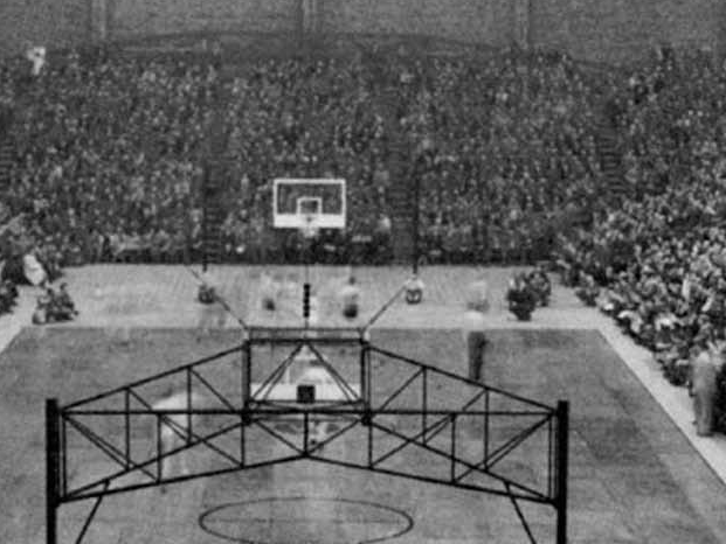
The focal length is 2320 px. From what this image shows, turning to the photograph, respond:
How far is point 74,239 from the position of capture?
6433 cm

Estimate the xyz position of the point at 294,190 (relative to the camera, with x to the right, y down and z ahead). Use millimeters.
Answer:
(-1968, -2312, 66289)

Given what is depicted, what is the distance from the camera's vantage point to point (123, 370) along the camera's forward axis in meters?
46.3

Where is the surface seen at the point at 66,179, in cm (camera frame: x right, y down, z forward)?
(-860, -270, 6711)

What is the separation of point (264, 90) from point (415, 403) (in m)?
30.7

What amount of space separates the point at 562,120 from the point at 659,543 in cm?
3974

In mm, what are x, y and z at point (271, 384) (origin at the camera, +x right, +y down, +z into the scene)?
(-1032, 1277, 26285)

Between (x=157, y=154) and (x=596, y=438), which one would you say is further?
(x=157, y=154)

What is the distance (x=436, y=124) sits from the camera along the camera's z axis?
71106 mm

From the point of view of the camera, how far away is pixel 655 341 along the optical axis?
162 ft

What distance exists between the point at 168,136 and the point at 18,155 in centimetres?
457

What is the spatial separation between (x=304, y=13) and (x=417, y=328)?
89.1 feet

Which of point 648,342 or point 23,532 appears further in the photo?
point 648,342

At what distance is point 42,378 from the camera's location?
4592 cm

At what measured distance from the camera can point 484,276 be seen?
62.0 meters

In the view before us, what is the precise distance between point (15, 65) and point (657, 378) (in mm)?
34442

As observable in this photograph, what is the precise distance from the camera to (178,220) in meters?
65.4

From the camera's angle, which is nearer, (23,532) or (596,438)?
(23,532)

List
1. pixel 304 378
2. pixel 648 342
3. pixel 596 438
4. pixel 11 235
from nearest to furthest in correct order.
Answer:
pixel 304 378 < pixel 596 438 < pixel 648 342 < pixel 11 235

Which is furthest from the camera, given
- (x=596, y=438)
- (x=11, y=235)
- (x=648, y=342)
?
(x=11, y=235)

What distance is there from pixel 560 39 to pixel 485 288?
912 inches

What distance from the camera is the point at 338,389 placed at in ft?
116

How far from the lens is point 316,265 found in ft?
210
